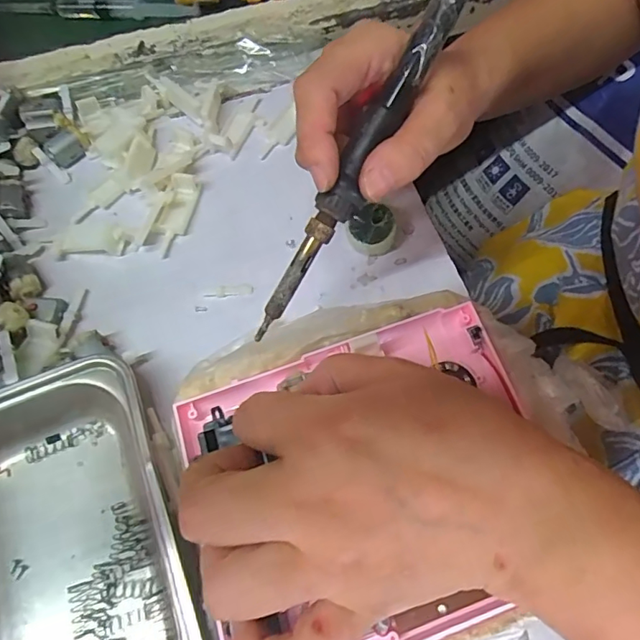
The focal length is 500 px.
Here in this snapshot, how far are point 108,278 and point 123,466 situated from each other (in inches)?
4.65

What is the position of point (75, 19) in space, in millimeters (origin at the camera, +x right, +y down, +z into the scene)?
(-209, -259, 411)

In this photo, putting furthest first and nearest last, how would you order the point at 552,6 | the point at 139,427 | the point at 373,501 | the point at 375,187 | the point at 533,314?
the point at 533,314 → the point at 552,6 → the point at 139,427 → the point at 375,187 → the point at 373,501

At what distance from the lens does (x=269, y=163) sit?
354mm

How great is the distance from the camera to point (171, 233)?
1.095 ft

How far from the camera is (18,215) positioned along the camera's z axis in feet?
1.100

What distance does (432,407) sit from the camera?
0.186 m

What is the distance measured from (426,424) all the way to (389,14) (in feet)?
1.201

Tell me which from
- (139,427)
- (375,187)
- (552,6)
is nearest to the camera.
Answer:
(375,187)

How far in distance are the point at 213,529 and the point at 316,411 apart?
5.1cm

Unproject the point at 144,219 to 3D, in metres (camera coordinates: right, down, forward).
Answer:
(-0.119, -0.070, 0.340)

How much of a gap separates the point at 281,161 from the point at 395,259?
11.2cm

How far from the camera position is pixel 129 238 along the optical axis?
33.3cm

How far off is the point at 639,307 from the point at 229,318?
0.830 feet

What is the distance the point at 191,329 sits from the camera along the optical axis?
1.035 ft

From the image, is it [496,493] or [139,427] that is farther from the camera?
[139,427]

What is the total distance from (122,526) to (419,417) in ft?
0.584

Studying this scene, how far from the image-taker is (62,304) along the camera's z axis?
315 mm

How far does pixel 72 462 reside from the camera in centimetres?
28.8

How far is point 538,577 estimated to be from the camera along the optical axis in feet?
0.569

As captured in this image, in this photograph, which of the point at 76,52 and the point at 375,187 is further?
the point at 76,52

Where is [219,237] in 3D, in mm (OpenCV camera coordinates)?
(-67, -56, 333)

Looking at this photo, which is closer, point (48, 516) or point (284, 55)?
point (48, 516)
